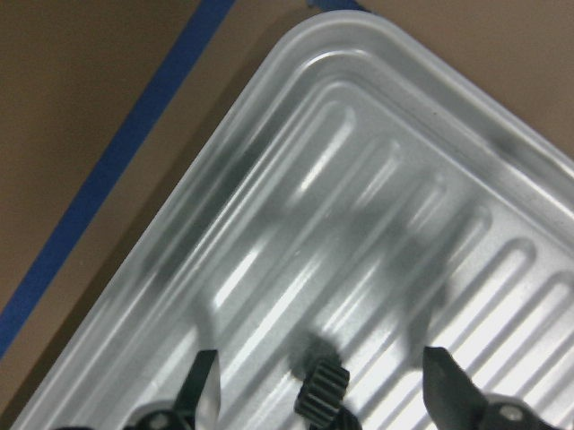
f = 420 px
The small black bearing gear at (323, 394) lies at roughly 6 in from the camera.
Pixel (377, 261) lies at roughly 6 in from the camera.
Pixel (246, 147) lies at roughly 6 in from the camera.
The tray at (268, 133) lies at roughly 6 in from the camera.
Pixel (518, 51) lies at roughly 6 in from the camera.
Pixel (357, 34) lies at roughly 5 in from the camera.
